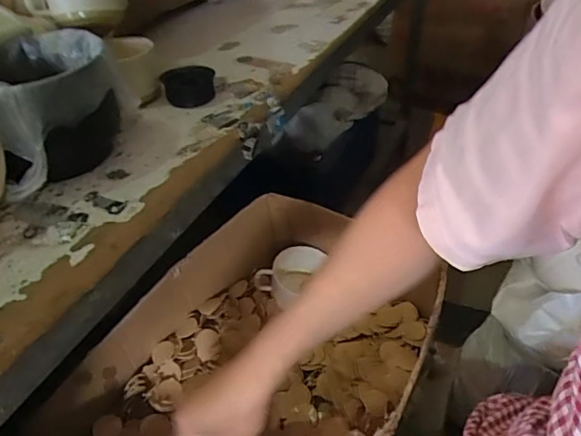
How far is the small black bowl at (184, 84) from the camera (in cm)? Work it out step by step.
Endpoints: (159, 78), (214, 78)
Physical size ≈ 7.1 cm
Size in pixels = 214 - 159 = 55 px
Focal length ≈ 490 px
Distance from the camera = focal length × physical size / size in pixels = 490 × 7.1 / 55 = 63.3 cm
